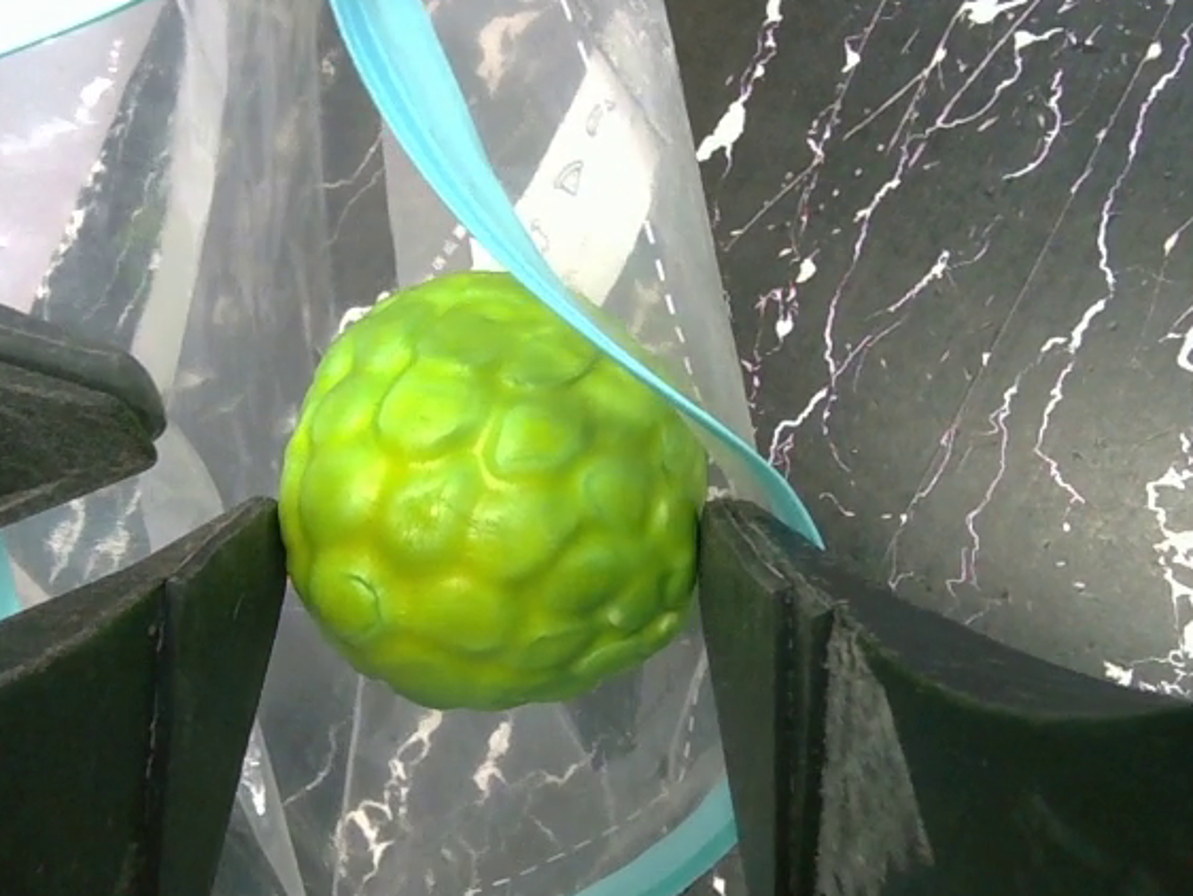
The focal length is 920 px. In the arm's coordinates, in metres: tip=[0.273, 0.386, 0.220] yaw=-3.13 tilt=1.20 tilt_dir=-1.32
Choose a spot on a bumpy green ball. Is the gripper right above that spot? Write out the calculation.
Bumpy green ball: pixel (491, 493)
Going straight down, the gripper lands at: (491, 516)
Error right in the image ≈ 0.015 m
Error up in the image ≈ 0.000 m
Image right, in the arm's axes = (cos(yaw), sin(yaw)) = (cos(-3.13), sin(-3.13)) = (-1.000, -0.012)
Image up, in the arm's axes = (-sin(yaw), cos(yaw)) = (0.012, -1.000)
Move = error right × image right + error up × image up = 0.015 × (-1.000, -0.012) + 0.000 × (0.012, -1.000) = (-0.015, 0.000) m
New position = tip + move = (0.273, 0.386) + (-0.015, 0.000) = (0.258, 0.386) m
Distance to move = √((-0.015)² + 0.000²) = 0.015 m
Lined up (within 0.02 m)? 0.015 < 0.02, so yes
